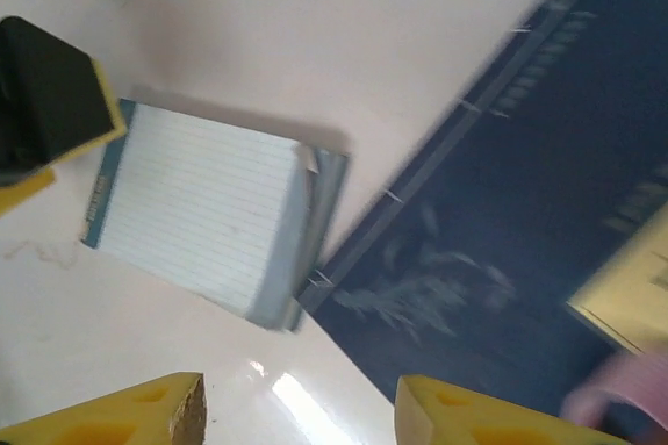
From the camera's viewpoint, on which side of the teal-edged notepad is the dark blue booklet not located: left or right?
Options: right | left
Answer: left
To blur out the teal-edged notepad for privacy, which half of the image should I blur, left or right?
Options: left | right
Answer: left
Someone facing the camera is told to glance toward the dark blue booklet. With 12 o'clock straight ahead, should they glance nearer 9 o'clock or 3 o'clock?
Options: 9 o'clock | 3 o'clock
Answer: 9 o'clock
